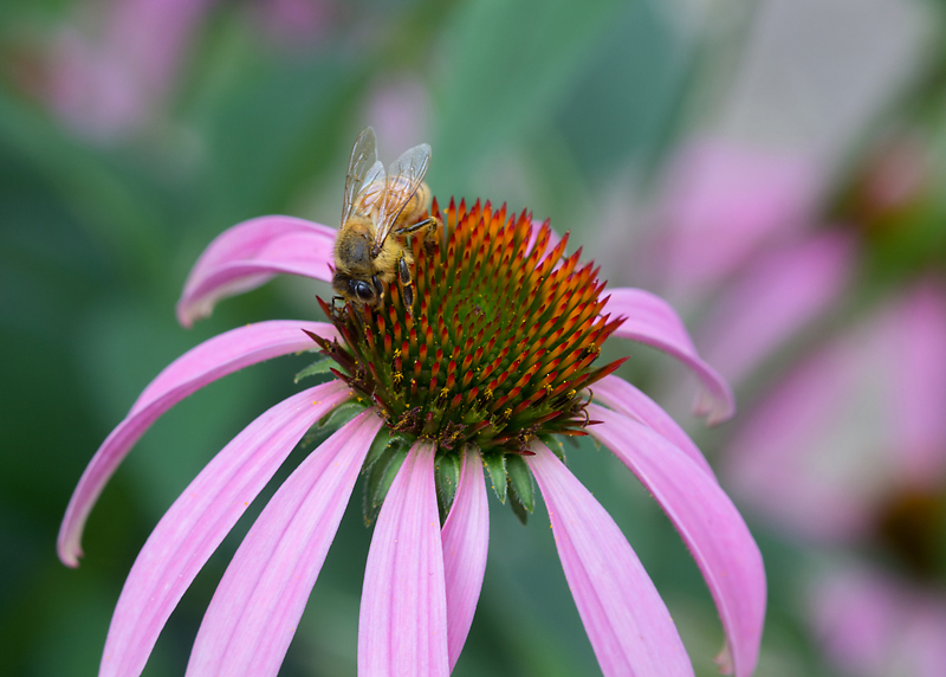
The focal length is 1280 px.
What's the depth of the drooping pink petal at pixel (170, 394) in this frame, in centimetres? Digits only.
9.8
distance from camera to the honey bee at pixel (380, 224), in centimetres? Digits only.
10.8
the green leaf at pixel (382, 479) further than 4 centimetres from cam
Yes.
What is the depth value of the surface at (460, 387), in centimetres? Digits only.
10.2
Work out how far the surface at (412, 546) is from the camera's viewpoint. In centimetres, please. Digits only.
8.9
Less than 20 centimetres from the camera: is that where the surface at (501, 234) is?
Yes.
